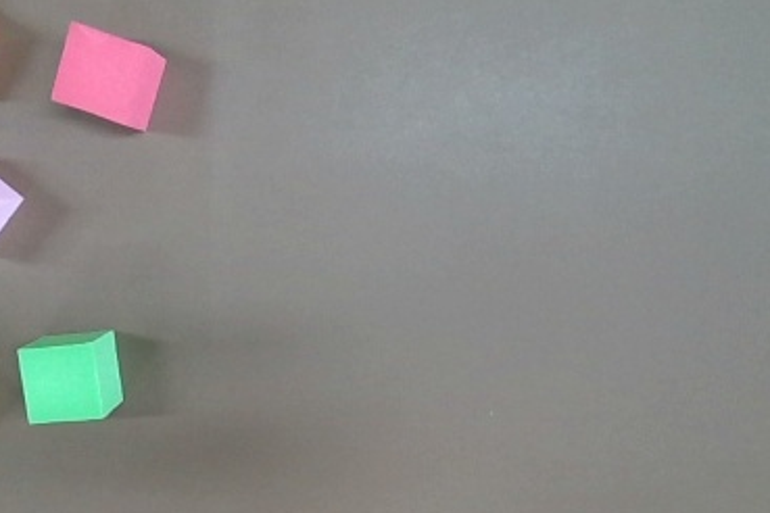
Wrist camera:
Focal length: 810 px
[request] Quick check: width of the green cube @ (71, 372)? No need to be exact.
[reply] To grasp the green cube @ (71, 372), the gripper must open about 3 inches.
